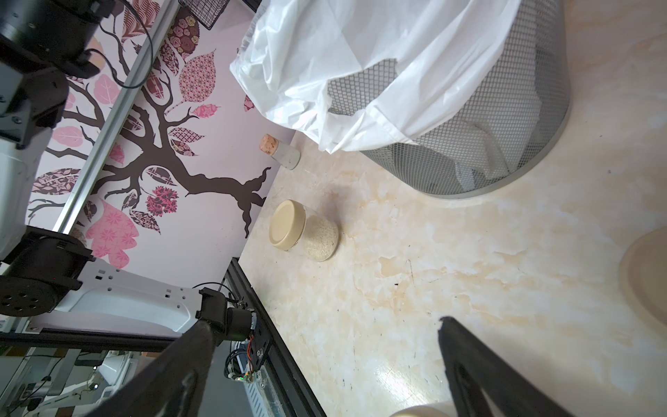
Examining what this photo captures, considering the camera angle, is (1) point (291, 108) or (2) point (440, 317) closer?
(1) point (291, 108)

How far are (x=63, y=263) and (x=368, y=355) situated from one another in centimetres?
45.7

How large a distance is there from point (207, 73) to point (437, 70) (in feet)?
2.49

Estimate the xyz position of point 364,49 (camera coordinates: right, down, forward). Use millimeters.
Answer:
(23, -80, 133)

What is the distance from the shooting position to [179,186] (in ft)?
2.35

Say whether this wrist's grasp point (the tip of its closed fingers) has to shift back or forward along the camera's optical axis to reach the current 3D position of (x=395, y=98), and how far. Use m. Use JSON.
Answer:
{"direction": "forward", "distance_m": 0.055}

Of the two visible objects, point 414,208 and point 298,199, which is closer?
point 414,208

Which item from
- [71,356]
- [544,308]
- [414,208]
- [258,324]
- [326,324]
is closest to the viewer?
[544,308]

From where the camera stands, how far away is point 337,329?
0.38 meters

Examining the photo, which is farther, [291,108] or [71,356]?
[71,356]

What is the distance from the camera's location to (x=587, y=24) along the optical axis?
27.3 centimetres

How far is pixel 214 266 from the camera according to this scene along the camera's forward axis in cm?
80.7

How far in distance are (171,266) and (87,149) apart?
0.36m

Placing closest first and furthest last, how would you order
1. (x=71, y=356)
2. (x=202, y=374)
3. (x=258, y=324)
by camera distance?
1. (x=202, y=374)
2. (x=258, y=324)
3. (x=71, y=356)

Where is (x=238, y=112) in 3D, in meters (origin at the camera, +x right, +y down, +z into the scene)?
(-0.285, -0.271, 0.766)

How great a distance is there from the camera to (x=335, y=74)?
0.14 meters

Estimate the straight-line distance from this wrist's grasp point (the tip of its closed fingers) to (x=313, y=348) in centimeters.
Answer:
36.0

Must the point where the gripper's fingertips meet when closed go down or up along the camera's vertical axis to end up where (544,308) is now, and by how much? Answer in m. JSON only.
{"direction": "down", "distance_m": 0.042}

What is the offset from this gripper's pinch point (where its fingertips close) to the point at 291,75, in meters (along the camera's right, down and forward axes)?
(-0.022, -0.123, 0.049)

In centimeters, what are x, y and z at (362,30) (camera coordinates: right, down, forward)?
(2.0, -8.5, 12.6)

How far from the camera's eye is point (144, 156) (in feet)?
2.15

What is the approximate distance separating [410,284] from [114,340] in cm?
82.0

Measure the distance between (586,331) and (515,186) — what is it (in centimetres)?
13.8

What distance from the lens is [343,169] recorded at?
20.96 inches

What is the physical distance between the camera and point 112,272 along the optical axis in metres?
0.39

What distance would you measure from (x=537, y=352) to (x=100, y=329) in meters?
0.95

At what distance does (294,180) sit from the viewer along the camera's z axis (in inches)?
27.46
